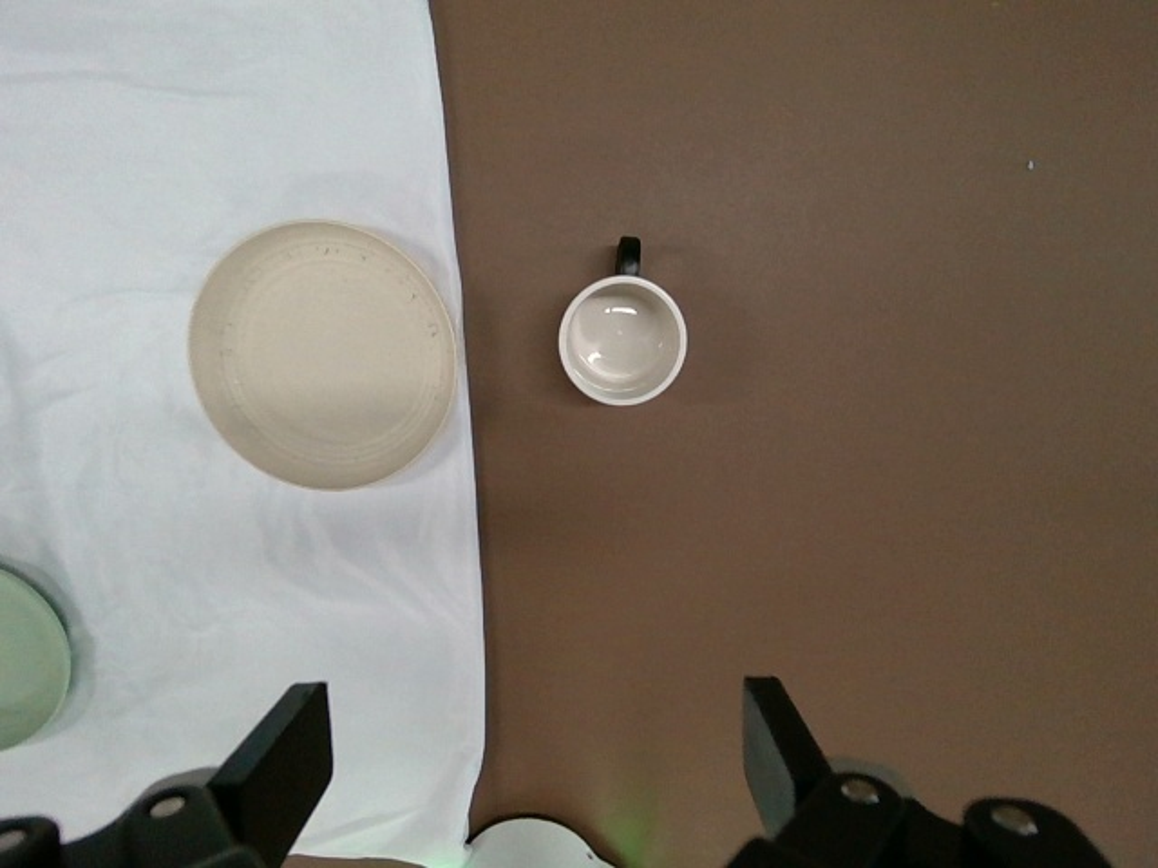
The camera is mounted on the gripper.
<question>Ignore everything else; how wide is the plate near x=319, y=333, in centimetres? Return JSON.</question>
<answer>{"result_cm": 22.7}</answer>
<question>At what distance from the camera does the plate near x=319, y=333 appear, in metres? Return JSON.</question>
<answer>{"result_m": 0.597}</answer>
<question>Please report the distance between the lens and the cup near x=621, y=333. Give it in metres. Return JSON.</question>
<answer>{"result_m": 0.593}</answer>
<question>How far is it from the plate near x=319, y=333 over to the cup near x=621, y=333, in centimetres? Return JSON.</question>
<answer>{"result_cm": 25.8}</answer>
